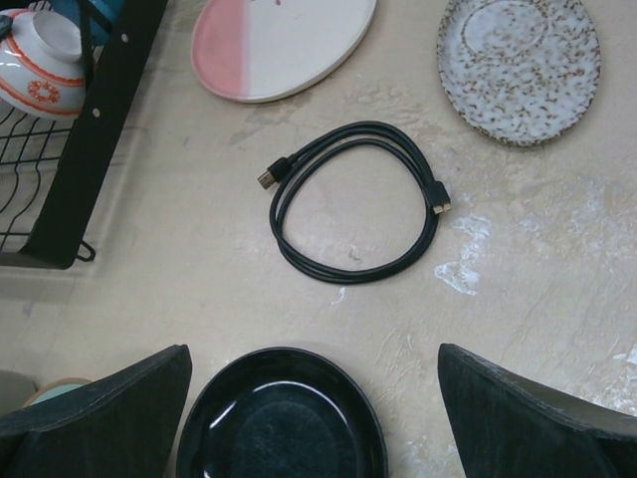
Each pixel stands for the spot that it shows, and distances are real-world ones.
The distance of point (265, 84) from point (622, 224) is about 323 millimeters.
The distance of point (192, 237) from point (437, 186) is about 220 millimeters.
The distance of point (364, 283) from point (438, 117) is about 151 millimeters.
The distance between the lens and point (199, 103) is 460 millimeters.
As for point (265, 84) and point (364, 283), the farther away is point (265, 84).
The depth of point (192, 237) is 396 millimeters.
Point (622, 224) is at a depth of 279 millimeters.
